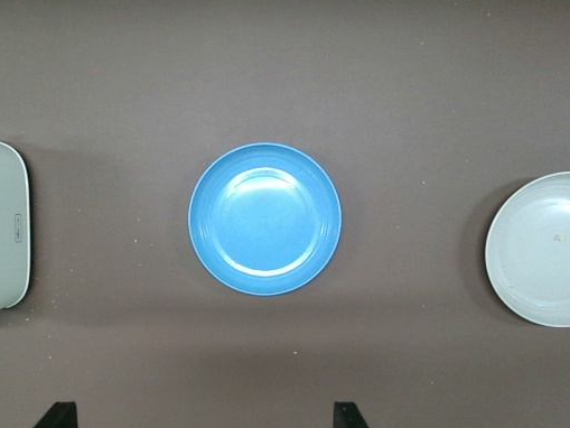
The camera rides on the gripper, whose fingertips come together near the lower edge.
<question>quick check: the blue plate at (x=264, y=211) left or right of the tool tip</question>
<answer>I'm going with right.</answer>
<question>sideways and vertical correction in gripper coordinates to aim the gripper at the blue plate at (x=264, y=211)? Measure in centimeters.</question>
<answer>It's 5.0 cm right and 7.3 cm up in the gripper's frame.</answer>
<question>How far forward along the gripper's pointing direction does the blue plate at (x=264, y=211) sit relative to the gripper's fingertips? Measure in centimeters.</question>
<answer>42.5 cm along the approach axis.</answer>
